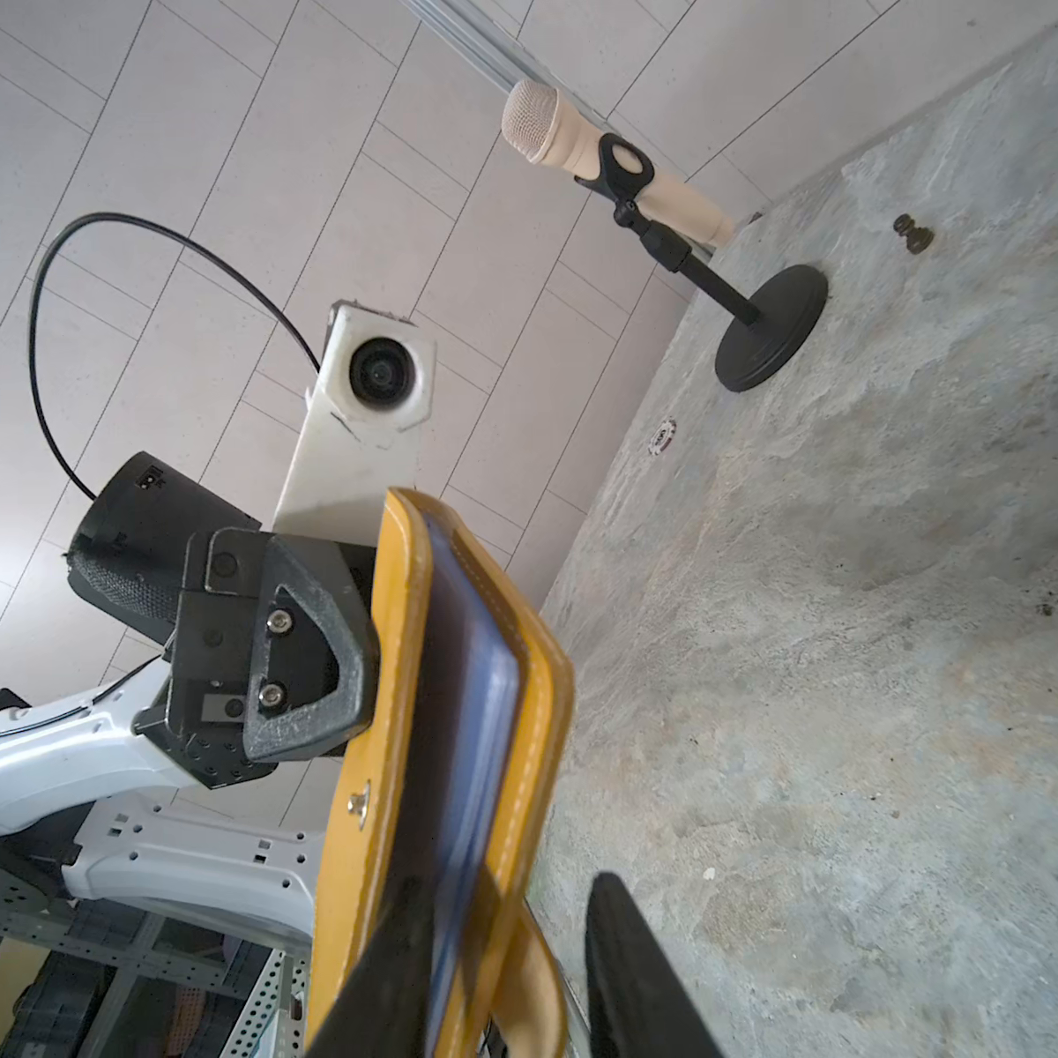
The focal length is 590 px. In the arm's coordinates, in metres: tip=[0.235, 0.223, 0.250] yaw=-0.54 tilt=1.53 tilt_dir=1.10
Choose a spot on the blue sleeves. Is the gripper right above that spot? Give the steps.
Blue sleeves: pixel (473, 713)
Where the gripper would land: (507, 898)
Error right in the image: about 0.015 m (as if seen from straight overhead; perspective puts the point's pixel left of the landing spot)
Error up in the image: about 0.015 m
Image right, in the arm's axes = (cos(yaw), sin(yaw)) = (cos(-0.54), sin(-0.54)) = (0.858, -0.514)
Image up, in the arm's axes = (-sin(yaw), cos(yaw)) = (0.514, 0.858)
Move = error right * image right + error up * image up = 0.015 * (0.858, -0.514) + 0.015 * (0.514, 0.858) = (0.021, 0.005) m
Target = tip + move = (0.235, 0.223) + (0.021, 0.005) = (0.256, 0.228) m
Distance to move = sqrt(0.021^2 + 0.005^2) = 0.022 m
Lined up (within 0.02 m)? 0.022 >= 0.02, so no
